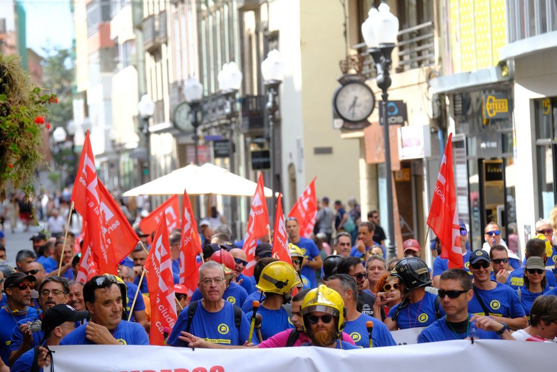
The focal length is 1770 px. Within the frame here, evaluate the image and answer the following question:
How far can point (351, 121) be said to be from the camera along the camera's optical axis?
38.5m

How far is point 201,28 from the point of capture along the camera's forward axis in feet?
246

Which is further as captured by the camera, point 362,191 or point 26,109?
point 362,191

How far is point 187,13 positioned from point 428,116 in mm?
43950

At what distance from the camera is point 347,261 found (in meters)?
15.7

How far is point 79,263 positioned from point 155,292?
212 cm

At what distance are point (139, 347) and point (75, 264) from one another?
32.5 ft

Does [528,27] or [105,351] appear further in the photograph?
[528,27]

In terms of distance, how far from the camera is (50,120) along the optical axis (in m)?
19.0

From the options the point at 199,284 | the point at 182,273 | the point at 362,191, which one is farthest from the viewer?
the point at 362,191

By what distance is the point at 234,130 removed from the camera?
2537 inches

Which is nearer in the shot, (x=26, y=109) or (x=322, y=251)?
(x=26, y=109)

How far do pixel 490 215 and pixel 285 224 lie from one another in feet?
41.1

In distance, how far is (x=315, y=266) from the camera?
23058 millimetres

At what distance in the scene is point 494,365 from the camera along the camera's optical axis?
10.6 meters

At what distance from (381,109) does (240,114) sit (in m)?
26.6

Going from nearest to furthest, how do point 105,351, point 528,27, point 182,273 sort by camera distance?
point 105,351 → point 182,273 → point 528,27

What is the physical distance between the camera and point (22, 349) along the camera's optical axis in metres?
12.5

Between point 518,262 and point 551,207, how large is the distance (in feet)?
27.6

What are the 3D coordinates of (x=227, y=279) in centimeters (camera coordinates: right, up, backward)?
(-48, -88, -1657)

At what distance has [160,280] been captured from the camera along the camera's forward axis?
16295 mm

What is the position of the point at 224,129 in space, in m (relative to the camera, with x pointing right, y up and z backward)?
(-1.77, 1.86, -58.07)

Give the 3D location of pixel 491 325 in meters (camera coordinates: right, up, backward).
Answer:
(1.29, -0.85, -10.70)
